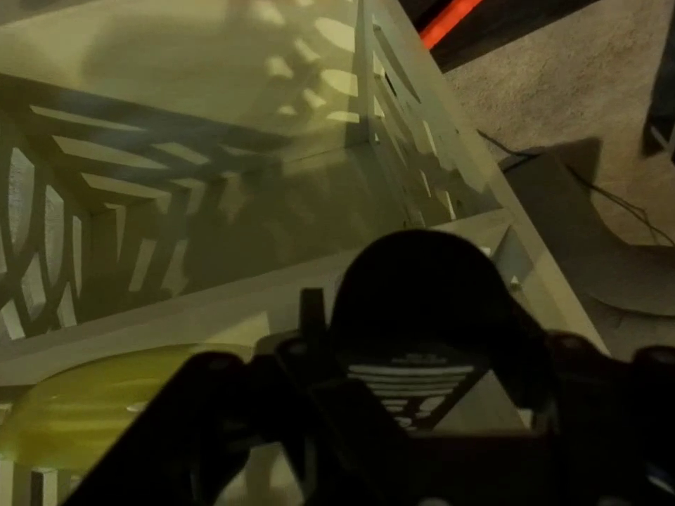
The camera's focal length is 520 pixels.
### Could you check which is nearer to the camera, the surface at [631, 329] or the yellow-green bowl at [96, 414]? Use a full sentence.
Of the surface at [631, 329] and the yellow-green bowl at [96, 414], the lower depth value goes to the yellow-green bowl at [96, 414].

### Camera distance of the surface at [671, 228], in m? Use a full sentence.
The estimated depth of the surface at [671, 228] from the camera is 2.234 m.

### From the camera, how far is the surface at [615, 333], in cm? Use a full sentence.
The estimated depth of the surface at [615, 333] from the camera is 127.2 cm.

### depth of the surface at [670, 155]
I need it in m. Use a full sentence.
The range from the camera to the surface at [670, 155] is 1.524 m.

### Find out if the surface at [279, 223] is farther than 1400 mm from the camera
No.

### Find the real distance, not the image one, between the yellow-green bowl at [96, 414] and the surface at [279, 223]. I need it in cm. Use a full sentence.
Between the yellow-green bowl at [96, 414] and the surface at [279, 223], the distance is 31.6 cm.

